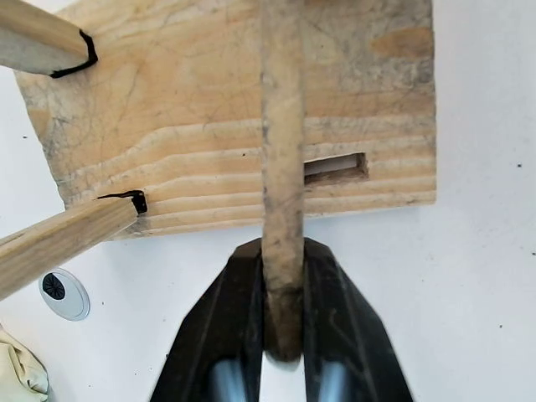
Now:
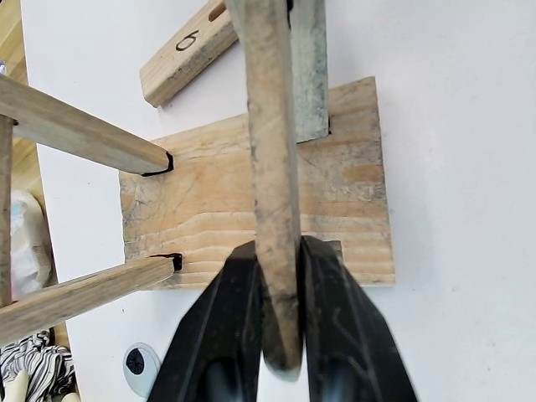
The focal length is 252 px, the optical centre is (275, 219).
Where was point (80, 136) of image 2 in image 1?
out of view
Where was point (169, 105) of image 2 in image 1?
out of view
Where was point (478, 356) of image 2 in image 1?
[400, 250]
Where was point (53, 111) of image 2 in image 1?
out of view
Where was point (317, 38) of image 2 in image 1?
out of view
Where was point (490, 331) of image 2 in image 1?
[416, 227]
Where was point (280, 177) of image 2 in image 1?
moved
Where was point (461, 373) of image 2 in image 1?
[380, 266]
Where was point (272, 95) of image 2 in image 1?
moved
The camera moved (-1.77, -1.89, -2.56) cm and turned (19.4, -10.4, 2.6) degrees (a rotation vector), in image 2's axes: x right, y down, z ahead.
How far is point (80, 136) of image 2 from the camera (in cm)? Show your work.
In image 1: out of view, so can't triangulate
Estimated depth ≈ 14.1 cm
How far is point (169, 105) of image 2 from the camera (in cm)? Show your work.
In image 1: out of view, so can't triangulate
Estimated depth ≈ 24.8 cm
